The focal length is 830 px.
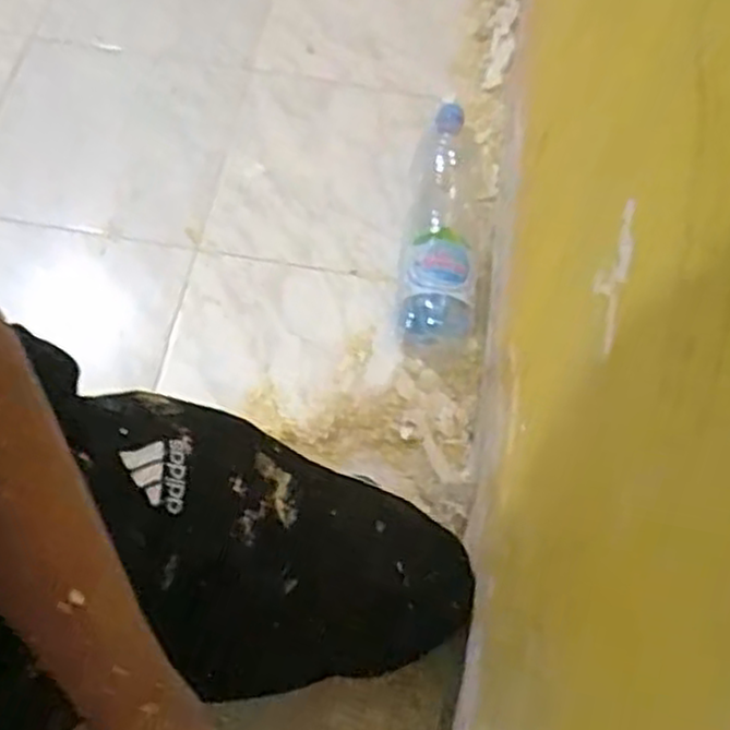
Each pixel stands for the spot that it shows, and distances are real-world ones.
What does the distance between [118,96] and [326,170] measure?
30.8 centimetres

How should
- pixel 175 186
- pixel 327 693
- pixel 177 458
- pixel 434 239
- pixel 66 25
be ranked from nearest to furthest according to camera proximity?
pixel 177 458
pixel 327 693
pixel 434 239
pixel 175 186
pixel 66 25

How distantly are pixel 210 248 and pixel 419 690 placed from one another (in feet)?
1.78

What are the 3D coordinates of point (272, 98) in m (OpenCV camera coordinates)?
(-0.120, -0.343, 1.076)

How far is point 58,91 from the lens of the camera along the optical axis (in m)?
1.11

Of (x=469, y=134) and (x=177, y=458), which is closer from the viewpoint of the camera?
(x=177, y=458)

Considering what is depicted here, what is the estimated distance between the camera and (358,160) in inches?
41.05

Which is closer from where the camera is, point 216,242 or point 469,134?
point 216,242

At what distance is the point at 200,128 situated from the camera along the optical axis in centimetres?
106.7

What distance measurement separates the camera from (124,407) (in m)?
0.55

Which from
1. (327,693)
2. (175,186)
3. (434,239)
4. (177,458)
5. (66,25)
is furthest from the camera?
(66,25)

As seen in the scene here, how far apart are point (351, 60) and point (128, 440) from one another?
2.729 feet

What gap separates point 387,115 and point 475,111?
11.4 centimetres

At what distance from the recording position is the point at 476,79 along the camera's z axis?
1114 mm

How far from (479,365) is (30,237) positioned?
526mm

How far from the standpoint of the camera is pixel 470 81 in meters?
1.12

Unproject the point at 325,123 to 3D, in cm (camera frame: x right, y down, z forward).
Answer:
(-5.2, -31.2, 108.2)

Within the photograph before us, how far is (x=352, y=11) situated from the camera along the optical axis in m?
1.23

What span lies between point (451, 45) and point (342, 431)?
2.042ft

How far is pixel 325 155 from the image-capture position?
1.04 meters

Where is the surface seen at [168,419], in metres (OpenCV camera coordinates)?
(-0.134, 0.037, 0.558)

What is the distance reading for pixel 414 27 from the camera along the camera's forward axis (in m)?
1.22

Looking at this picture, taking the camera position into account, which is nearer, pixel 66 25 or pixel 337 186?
pixel 337 186
